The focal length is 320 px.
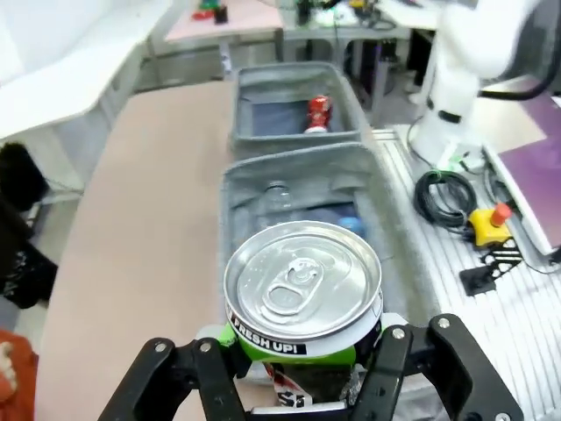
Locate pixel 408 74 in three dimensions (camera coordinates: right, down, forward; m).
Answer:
(1.139, -1.262, 2.498)

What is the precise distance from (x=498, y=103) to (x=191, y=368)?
1.076 metres

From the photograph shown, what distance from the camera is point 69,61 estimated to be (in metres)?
1.105

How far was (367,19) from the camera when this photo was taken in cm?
144.7

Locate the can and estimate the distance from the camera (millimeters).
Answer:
(302,303), 105 millimeters

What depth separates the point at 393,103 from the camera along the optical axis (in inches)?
86.81

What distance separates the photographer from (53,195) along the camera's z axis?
5.634 ft

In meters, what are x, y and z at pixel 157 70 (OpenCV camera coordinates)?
(-1.220, -1.425, 2.749)

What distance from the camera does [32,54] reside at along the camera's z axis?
124.1 cm

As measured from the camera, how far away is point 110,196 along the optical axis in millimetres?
541

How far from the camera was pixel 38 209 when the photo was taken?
64.96 inches

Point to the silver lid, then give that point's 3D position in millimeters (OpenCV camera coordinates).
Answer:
[302,279], at (8, 23, 112)

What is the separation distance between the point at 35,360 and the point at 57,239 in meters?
1.327

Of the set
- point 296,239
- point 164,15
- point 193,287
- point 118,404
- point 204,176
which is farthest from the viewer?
point 164,15

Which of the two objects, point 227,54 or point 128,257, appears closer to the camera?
point 128,257

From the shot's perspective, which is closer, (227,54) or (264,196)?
(264,196)

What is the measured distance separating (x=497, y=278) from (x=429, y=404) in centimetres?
38.4

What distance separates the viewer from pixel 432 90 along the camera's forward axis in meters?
0.642

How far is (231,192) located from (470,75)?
55.7cm
